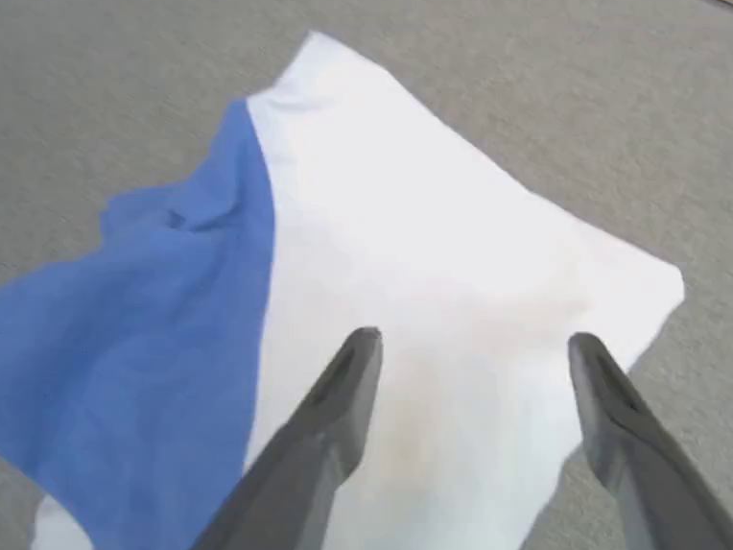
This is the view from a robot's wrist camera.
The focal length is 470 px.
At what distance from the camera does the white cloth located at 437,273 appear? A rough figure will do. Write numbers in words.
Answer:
nineteen centimetres
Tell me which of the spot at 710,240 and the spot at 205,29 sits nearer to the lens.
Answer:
the spot at 710,240
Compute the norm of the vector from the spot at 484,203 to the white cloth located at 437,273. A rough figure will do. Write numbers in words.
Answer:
four centimetres
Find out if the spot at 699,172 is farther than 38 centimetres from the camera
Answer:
no
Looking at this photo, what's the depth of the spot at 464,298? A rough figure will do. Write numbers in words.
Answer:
nineteen centimetres
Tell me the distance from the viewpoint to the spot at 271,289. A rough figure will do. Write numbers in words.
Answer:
twenty centimetres
